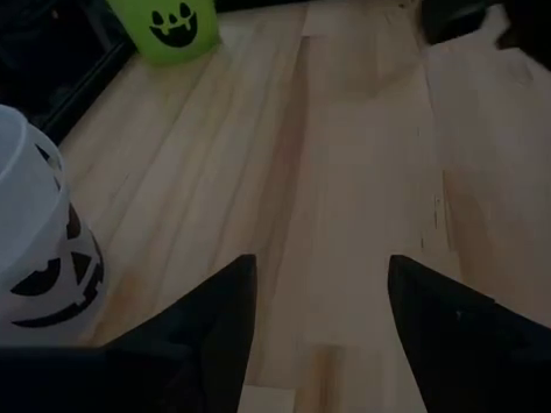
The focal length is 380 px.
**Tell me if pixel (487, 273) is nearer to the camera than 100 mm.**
Nope.

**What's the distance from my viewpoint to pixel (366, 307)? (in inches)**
Approx. 8.7 in.

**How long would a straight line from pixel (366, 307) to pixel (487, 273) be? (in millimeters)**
Approx. 75 mm.

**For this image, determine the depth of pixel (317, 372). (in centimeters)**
Approx. 20.1 cm.

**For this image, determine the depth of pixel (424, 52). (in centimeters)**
Approx. 39.3 cm.

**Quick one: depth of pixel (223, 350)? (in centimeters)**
Approx. 7.1 cm.

